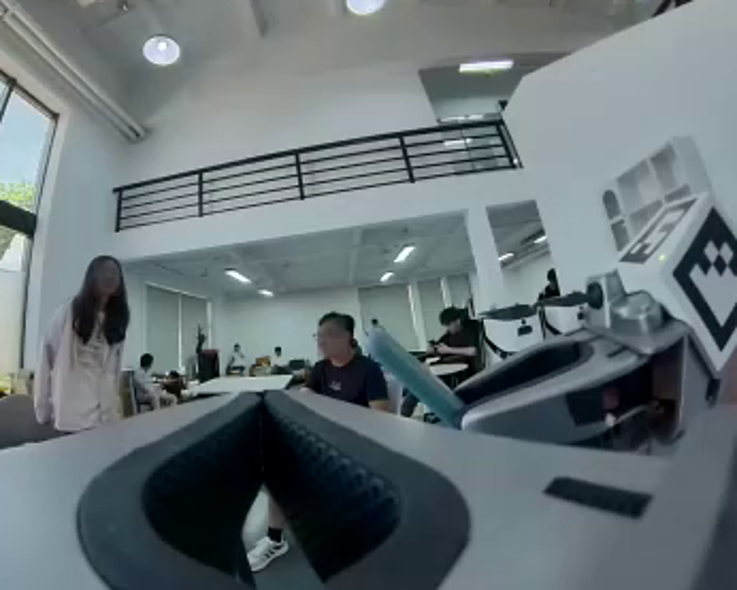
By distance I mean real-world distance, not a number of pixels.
> How much distance lies between the spot at pixel (107, 250) and the spot at pixel (173, 375), point to point?
2.9 m
> Which one is deeper in the image, the spot at pixel (446, 43) or the spot at pixel (165, 356)?
the spot at pixel (165, 356)
> Tell me which of the spot at pixel (107, 250) and the spot at pixel (143, 286) is more distant from the lens.
the spot at pixel (143, 286)
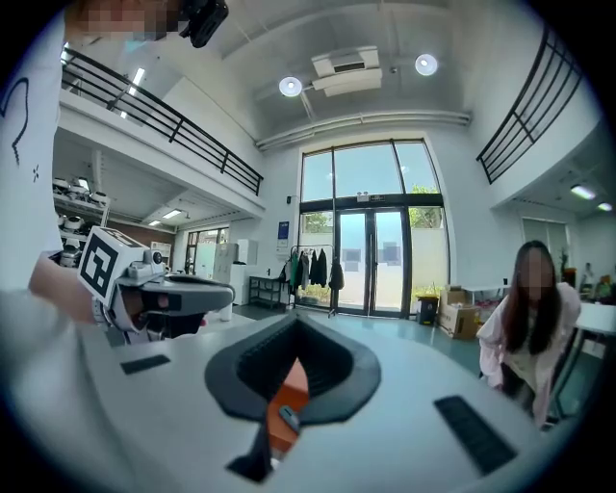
> How much distance lies between the spot at pixel (259, 285) and the spot at pixel (270, 152), point to point?
3.9 m
> Which one is deeper in the image, the spot at pixel (295, 135) or the spot at pixel (270, 152)?
the spot at pixel (270, 152)
> Tell me which of the spot at pixel (423, 285) and the spot at pixel (253, 163) is more distant from the lens.
the spot at pixel (253, 163)
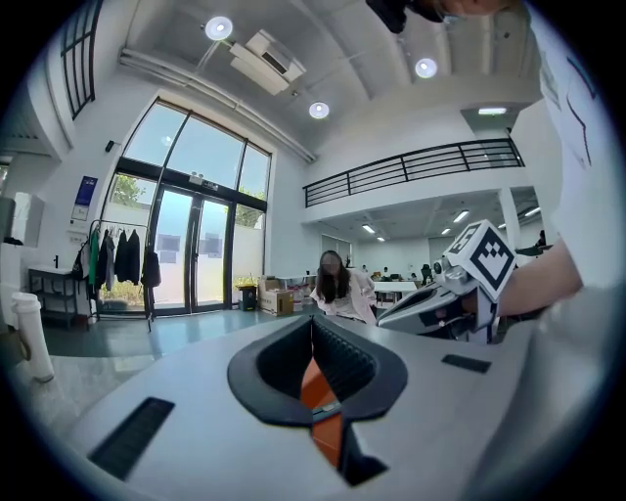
> How much distance lies between the spot at pixel (385, 277) and the spot at pixel (438, 239), point to point?
3.2 m
> Which one is deeper in the image, the spot at pixel (221, 226) or the spot at pixel (273, 212)?
the spot at pixel (273, 212)
> Tell me which of the spot at pixel (227, 294) and the spot at pixel (269, 154) is more distant from the lens.
the spot at pixel (269, 154)
